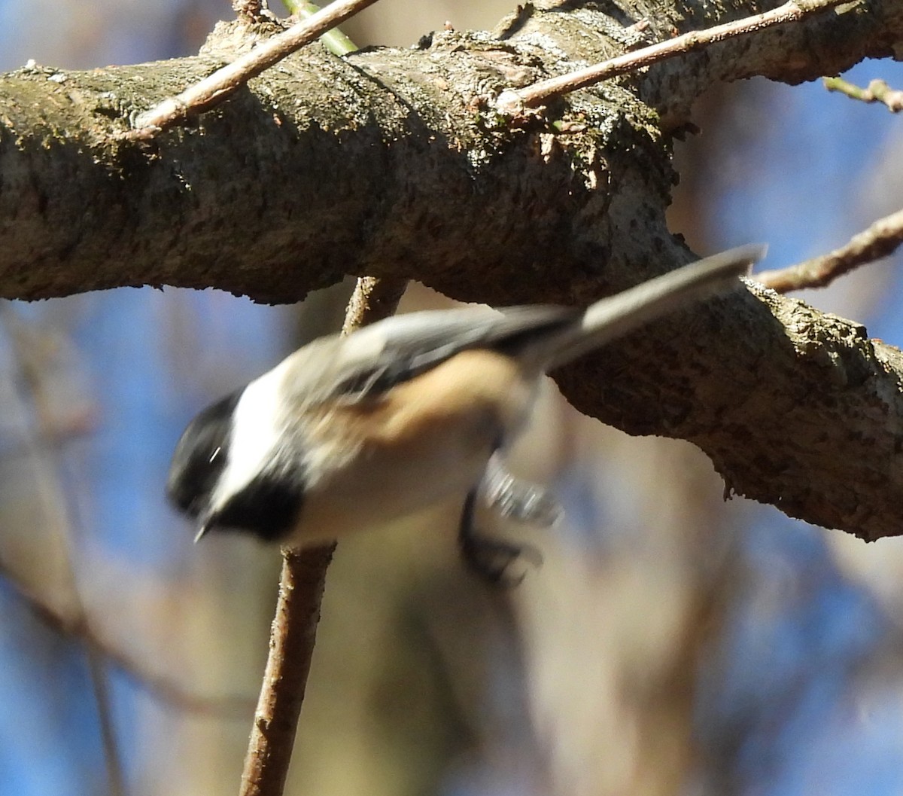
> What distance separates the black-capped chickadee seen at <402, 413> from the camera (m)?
0.294
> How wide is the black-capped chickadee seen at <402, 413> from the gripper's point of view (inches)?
1.9
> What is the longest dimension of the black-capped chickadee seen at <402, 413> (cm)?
12.2
